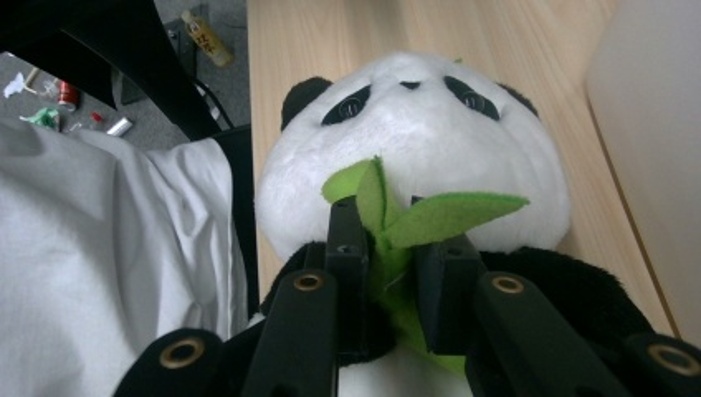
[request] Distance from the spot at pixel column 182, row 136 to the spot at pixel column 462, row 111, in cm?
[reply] roughly 121.0 cm
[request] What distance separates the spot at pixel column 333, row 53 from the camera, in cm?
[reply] roughly 28.7 cm
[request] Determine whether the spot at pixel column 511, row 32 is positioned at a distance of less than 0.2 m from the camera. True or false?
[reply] false
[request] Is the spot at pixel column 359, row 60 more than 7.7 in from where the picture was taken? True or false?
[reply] true
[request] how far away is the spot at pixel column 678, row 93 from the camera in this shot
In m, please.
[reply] roughly 0.150 m
